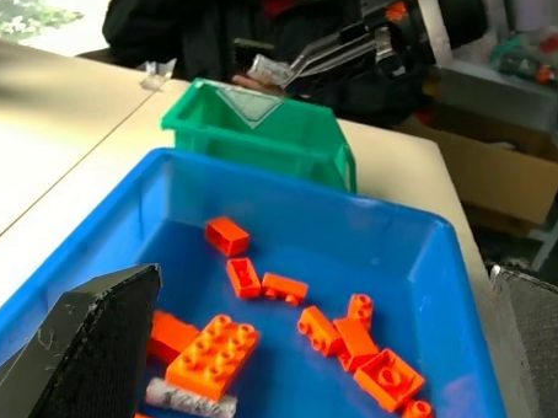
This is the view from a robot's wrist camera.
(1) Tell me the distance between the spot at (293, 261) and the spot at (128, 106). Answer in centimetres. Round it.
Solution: Around 33 cm
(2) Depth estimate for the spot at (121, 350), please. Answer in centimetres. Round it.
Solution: Around 8 cm
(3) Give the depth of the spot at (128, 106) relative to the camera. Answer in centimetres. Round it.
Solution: Around 58 cm
